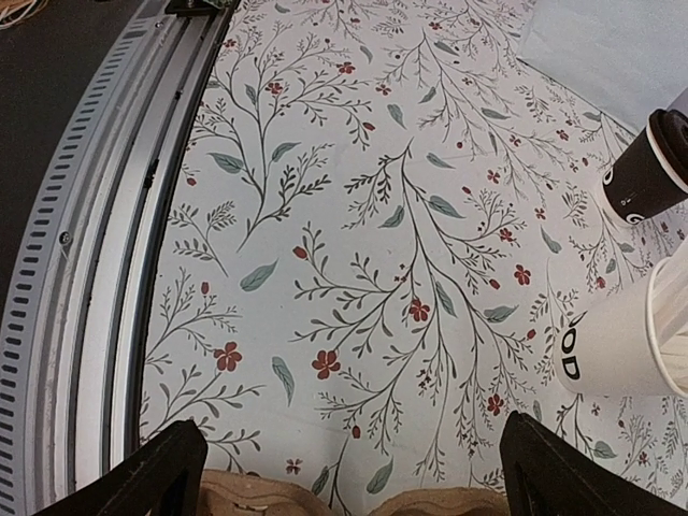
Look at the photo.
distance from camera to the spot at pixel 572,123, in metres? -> Maybe 0.361m.
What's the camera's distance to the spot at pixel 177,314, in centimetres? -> Looks like 22.5cm.
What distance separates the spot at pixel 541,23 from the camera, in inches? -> Looks like 13.1in.
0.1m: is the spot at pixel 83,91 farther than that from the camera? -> Yes.
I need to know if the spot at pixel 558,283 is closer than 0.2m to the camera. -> No.
